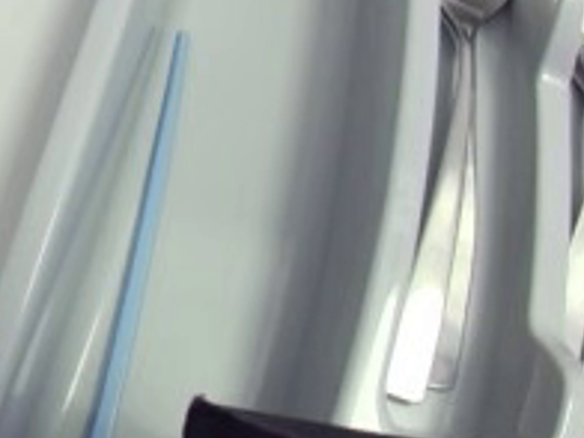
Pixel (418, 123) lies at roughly 175 millimeters from the camera.
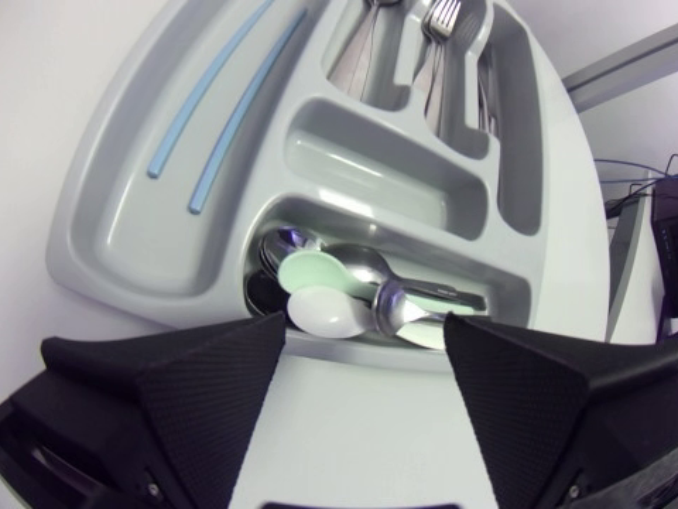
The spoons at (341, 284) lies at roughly 160 millimeters from the camera.
